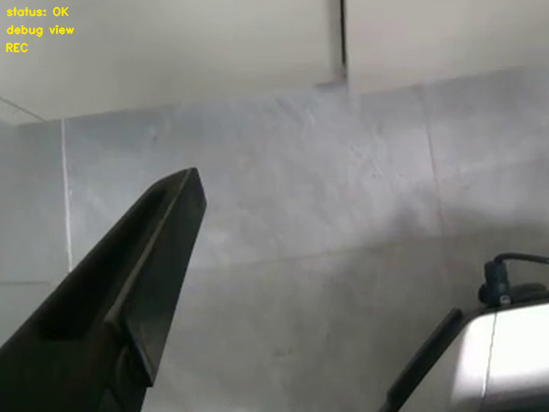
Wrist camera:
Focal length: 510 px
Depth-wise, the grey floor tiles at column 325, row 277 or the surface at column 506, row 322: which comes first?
surface at column 506, row 322
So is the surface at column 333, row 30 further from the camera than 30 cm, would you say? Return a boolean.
True
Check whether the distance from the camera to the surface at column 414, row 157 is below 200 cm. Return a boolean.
True
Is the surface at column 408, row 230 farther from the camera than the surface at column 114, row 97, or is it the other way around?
surface at column 408, row 230
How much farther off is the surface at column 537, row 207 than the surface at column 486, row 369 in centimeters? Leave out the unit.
21.8
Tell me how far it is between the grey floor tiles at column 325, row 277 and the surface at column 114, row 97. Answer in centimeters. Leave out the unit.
34.6
